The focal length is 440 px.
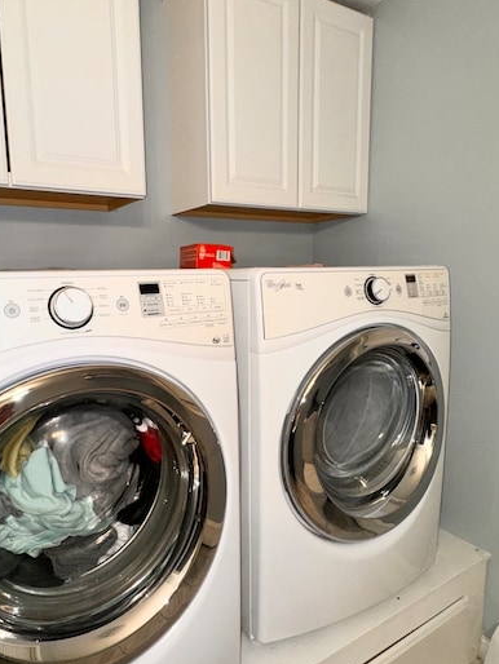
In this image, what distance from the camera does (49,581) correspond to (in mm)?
834

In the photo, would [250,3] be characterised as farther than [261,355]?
Yes

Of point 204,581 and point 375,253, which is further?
point 375,253

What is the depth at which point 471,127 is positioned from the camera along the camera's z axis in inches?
59.6

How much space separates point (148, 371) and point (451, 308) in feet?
4.05

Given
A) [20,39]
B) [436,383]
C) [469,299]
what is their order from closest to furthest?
[20,39] < [436,383] < [469,299]

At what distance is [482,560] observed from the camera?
4.94 ft

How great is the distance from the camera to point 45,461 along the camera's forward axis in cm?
79

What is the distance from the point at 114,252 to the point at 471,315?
1.28m

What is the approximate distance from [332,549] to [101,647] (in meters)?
0.60

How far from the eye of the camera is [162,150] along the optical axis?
5.43ft

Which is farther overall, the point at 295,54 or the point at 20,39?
the point at 295,54

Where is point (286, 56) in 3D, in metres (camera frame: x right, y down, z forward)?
(0.11, -0.92, 1.51)

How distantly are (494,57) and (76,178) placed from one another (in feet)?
4.34

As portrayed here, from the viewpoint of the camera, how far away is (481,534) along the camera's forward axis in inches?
61.6

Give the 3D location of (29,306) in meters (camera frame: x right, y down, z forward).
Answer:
(-0.36, -0.04, 0.69)

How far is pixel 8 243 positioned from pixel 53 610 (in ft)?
3.69

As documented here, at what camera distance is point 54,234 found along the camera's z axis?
59.0 inches

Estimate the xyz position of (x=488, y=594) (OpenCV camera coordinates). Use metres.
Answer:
(0.80, 0.89, 1.54)

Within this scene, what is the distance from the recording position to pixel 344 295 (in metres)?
1.10

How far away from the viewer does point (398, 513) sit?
127cm

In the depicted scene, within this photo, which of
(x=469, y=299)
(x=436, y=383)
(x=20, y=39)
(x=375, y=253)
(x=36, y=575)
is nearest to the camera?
(x=36, y=575)

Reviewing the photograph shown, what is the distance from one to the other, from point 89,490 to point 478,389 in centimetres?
129
